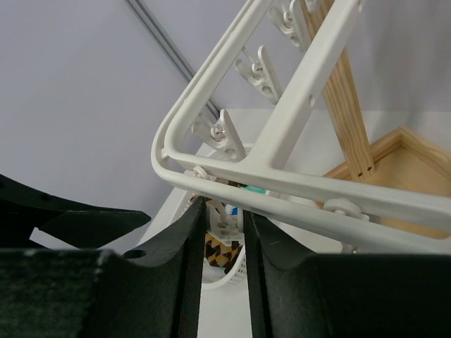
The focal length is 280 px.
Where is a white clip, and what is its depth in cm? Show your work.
Location: (261, 74)
Edges: (247, 80), (273, 70)
Span in pixels = √((273 - 247)² + (80 - 70)²) = 28 px
True span ≈ 2.4 cm
Distance from the camera = focal length · true span / span in pixels = 280 · 2.4 / 28 = 24.0 cm
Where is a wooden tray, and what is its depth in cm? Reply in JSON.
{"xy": [409, 162], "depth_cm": 55.4}
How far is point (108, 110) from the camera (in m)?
0.762
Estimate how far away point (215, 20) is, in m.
0.685
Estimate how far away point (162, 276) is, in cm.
5.3
